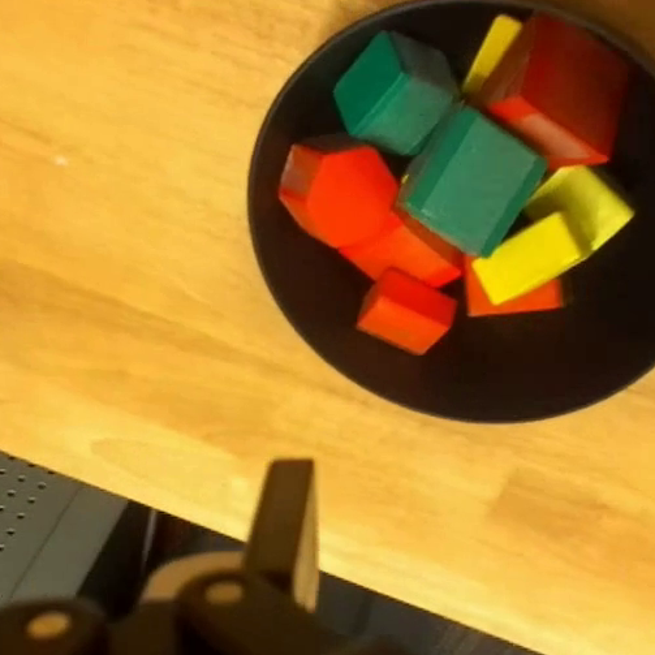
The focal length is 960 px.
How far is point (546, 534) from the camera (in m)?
0.51
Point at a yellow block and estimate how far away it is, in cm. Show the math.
Position in the image: (542, 249)
Edges: (484, 287), (574, 232)
Size in the image = √((574 - 484)² + (287 - 232)²) = 105 px
Physical size ≈ 4.3 cm
Depth = focal length · physical size / size in the image = 960 · 4.3 / 105 = 39.3 cm
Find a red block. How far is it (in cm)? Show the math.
Position in the image: (554, 93)
Edges: (504, 56), (617, 131)
Size in the image = √((617 - 504)² + (131 - 56)²) = 136 px
Physical size ≈ 4.7 cm
Depth = focal length · physical size / size in the image = 960 · 4.7 / 136 = 33.2 cm
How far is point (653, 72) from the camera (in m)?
0.30
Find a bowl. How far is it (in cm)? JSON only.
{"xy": [525, 366], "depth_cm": 40.9}
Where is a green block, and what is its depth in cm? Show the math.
Position in the image: (397, 93)
Edges: (361, 138), (430, 48)
Size in the image = √((430 - 361)² + (138 - 48)²) = 113 px
Physical size ≈ 3.9 cm
Depth = focal length · physical size / size in the image = 960 · 3.9 / 113 = 33.1 cm
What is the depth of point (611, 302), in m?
0.39
